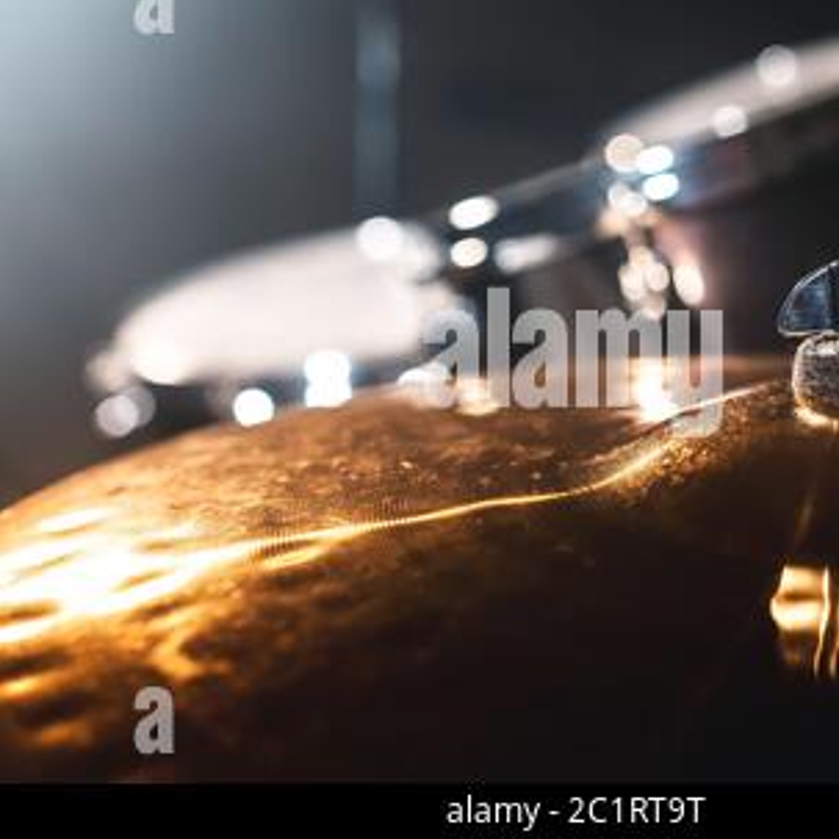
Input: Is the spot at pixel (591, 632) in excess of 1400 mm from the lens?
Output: no
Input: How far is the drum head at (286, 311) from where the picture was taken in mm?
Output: 1242 mm
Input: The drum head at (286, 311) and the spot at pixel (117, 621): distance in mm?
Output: 676 mm
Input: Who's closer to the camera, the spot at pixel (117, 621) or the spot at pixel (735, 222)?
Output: the spot at pixel (117, 621)
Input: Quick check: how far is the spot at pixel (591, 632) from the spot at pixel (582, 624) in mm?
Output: 5 mm
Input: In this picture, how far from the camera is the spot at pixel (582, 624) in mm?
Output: 565 mm
